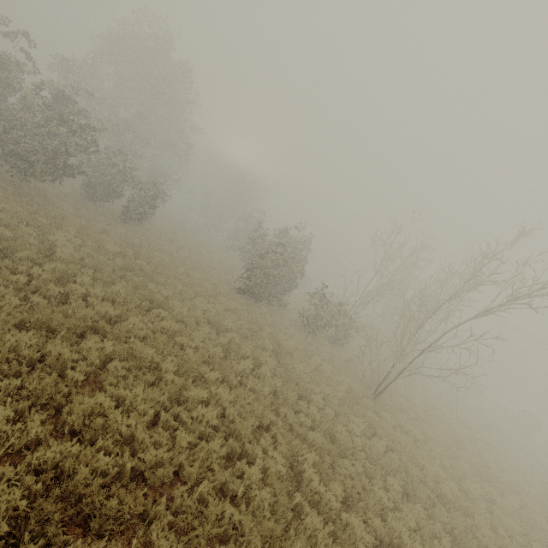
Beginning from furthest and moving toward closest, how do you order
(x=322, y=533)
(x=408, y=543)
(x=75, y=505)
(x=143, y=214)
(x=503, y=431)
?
1. (x=503, y=431)
2. (x=143, y=214)
3. (x=408, y=543)
4. (x=322, y=533)
5. (x=75, y=505)

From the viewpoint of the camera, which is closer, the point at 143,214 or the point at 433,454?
the point at 433,454

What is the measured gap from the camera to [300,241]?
24188 millimetres

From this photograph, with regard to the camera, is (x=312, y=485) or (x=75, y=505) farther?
(x=312, y=485)

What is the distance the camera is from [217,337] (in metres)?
11.5

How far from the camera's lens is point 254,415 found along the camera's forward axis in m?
7.70

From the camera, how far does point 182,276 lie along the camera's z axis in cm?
1608

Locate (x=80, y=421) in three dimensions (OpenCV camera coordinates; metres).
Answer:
(-3.31, 2.53, 4.70)

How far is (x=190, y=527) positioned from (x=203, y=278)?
1539cm

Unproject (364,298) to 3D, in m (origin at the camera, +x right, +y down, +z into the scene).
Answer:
(6.97, 1.88, 21.14)

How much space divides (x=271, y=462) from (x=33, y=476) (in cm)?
449

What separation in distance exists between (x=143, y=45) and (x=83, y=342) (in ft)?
111

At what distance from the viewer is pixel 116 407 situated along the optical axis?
6016 millimetres

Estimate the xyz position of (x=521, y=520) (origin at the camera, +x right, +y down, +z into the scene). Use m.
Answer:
(9.76, 9.73, 10.83)

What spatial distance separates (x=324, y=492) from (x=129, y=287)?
29.8 feet

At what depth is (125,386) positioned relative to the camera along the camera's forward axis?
6.45 meters

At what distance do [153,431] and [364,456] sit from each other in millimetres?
6715

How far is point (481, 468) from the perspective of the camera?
43.9 feet

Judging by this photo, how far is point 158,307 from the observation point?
1080cm

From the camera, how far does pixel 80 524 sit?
154 inches

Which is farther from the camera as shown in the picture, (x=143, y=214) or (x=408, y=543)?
(x=143, y=214)

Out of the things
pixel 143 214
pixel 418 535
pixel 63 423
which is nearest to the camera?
pixel 63 423
